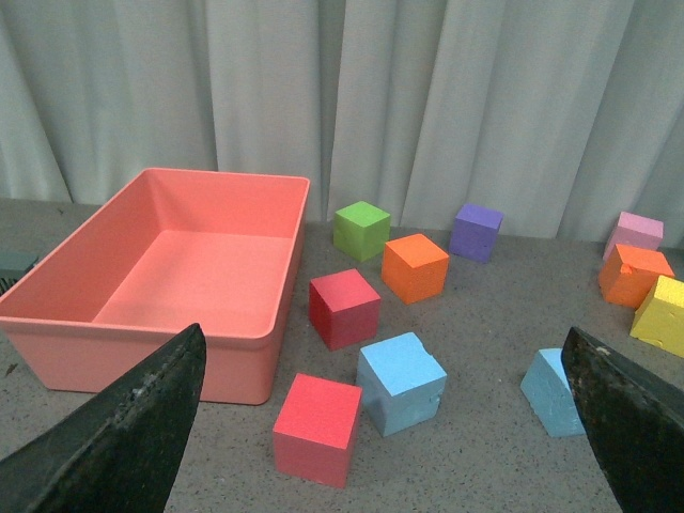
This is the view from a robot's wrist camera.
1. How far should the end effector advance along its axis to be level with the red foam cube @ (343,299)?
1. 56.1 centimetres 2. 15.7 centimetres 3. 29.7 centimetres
3
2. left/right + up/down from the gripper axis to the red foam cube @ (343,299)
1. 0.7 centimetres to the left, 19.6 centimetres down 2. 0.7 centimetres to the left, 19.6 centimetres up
1
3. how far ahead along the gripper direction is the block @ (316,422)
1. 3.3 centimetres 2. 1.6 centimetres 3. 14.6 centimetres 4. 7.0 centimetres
3
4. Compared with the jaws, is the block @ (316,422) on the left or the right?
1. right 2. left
2
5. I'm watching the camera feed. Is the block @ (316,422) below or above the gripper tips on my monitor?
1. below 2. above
1
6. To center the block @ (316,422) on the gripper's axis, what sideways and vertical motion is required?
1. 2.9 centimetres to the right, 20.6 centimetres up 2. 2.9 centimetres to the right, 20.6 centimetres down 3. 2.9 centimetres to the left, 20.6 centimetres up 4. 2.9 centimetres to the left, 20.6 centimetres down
4
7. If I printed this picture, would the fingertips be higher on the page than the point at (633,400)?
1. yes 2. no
1
